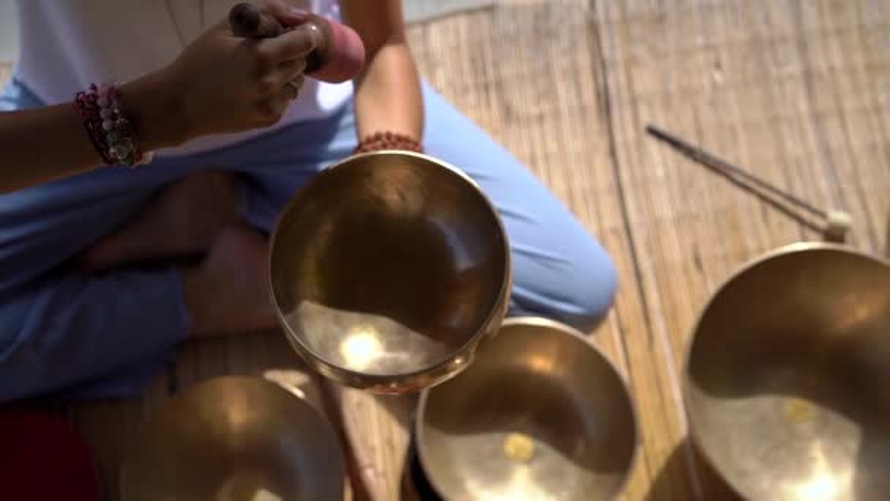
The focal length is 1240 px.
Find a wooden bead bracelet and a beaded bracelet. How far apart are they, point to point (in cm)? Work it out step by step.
Wooden bead bracelet: at (388, 142), depth: about 107.6 cm
Beaded bracelet: at (109, 126), depth: about 89.6 cm
Gap across the image: about 19.3 cm
Depth gap = 107.6 - 89.6 = 18.0 cm
Straight-line distance = sqrt(gap across the image^2 + depth gap^2) = sqrt(19.3^2 + 18.0^2) = 26.4 cm
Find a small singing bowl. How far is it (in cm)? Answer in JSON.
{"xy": [390, 271], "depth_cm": 101.8}
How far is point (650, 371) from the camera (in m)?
1.370
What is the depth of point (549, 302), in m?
1.314
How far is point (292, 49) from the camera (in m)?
0.833
